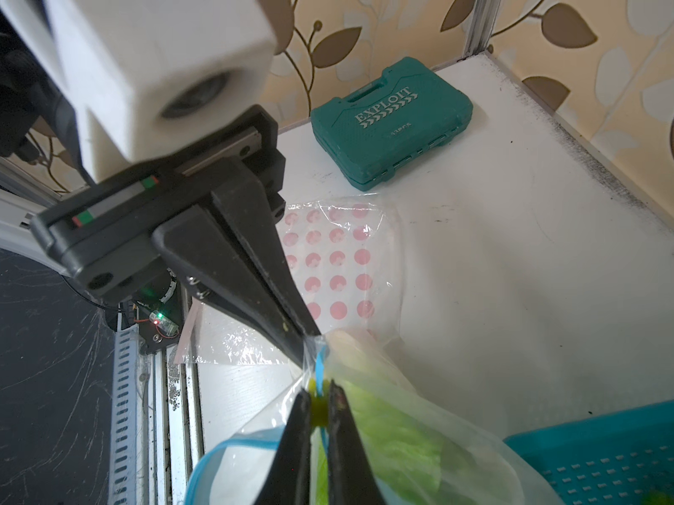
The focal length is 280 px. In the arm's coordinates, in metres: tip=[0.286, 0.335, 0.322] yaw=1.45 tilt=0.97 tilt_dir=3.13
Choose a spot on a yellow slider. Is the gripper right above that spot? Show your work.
Yellow slider: at (317, 408)
Spot straight below the gripper: (354, 412)
Gap right in the picture ≈ 0.002 m
Gap up in the picture ≈ 0.000 m
Picture right, in the arm's axes = (cos(yaw), sin(yaw)) = (cos(1.45), sin(1.45)) = (0.121, 0.993)
Picture up, in the arm's axes = (-sin(yaw), cos(yaw)) = (-0.993, 0.121)
Move = gap right × picture right + gap up × picture up = 0.002 × (0.121, 0.993) + 0.000 × (-0.993, 0.121) = (0.000, 0.002) m
New position = tip + move = (0.286, 0.335) + (0.000, 0.002) = (0.286, 0.337) m
Length of the move = √(0.000² + 0.002²) = 0.002 m
Lined up (within 0.02 m)? 0.002 < 0.02, so yes
